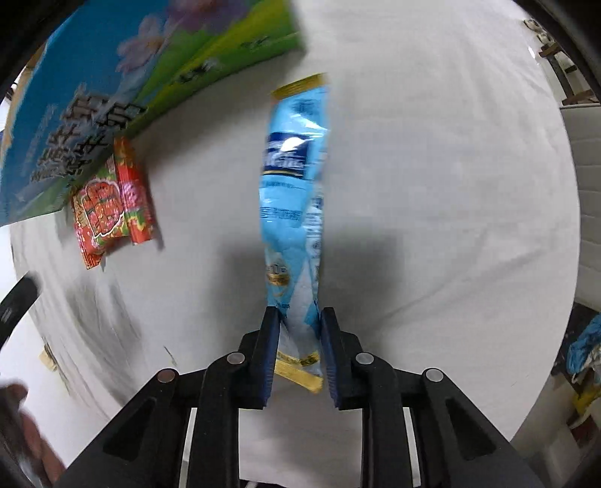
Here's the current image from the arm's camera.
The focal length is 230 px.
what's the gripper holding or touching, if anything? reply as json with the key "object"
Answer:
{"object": "long thin blue packet"}
How distant is the white cloth at x=432, y=187 from the long blue packet at x=293, y=210?
Answer:
approximately 8.4 cm
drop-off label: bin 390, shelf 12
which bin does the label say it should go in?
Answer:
bin 390
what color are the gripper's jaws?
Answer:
the gripper's jaws are black.
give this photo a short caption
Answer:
robot gripper at a round white table
